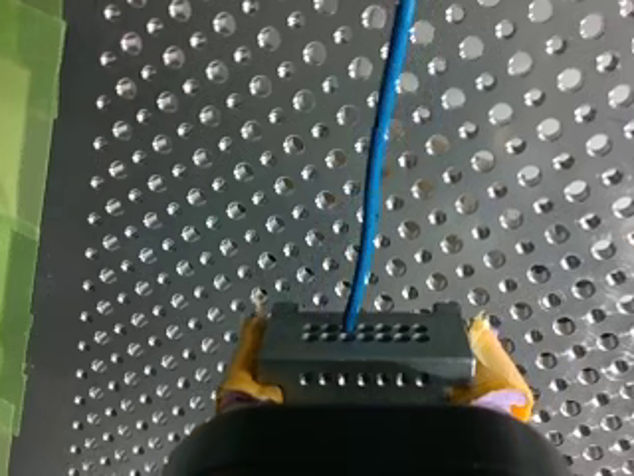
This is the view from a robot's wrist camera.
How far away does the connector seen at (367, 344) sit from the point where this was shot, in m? 0.118 meters
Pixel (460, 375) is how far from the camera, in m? 0.113 meters
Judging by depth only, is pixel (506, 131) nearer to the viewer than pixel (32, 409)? yep
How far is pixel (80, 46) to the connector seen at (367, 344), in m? 0.223 meters
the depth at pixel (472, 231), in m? 0.260 meters
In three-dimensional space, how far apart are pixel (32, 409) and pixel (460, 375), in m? 0.338 meters
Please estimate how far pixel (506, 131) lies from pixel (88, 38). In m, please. 0.186 meters
